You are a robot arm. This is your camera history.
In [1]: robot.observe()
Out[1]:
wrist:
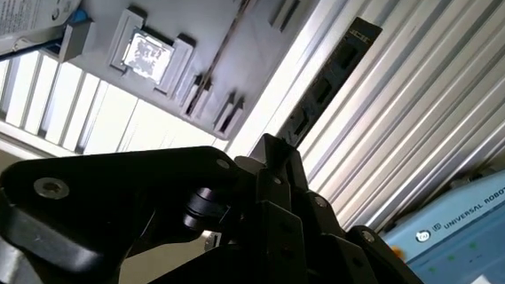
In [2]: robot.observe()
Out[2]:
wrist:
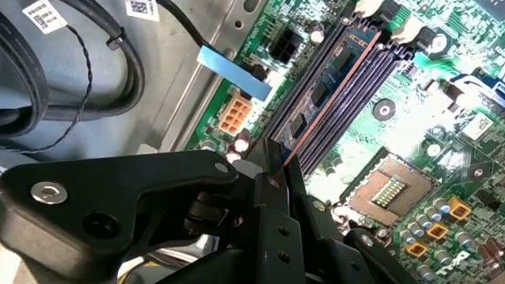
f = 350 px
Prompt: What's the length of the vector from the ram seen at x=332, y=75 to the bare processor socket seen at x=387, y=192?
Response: 85 millimeters.

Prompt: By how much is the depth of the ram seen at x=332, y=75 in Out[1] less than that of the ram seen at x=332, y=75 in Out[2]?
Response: 28 millimeters.

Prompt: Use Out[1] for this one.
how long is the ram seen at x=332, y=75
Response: 57 millimeters.

